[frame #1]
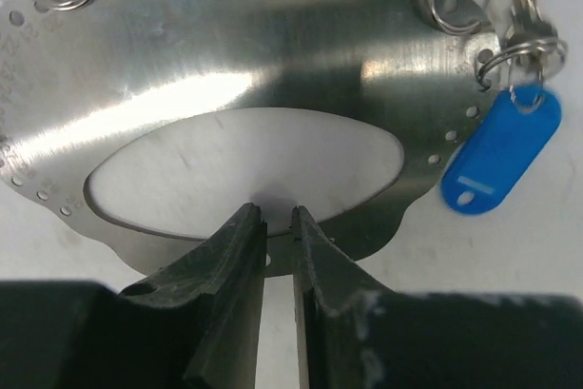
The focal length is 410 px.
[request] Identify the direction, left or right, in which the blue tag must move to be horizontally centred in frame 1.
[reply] left
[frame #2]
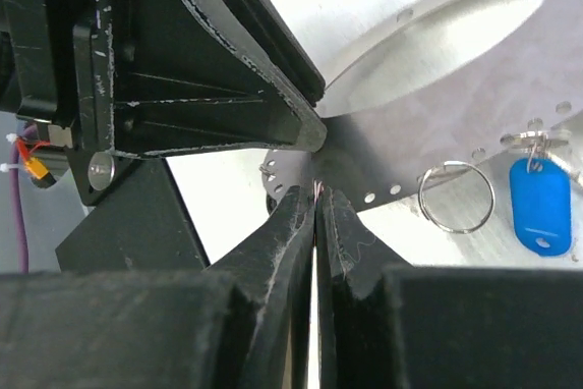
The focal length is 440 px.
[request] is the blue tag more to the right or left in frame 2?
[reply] right
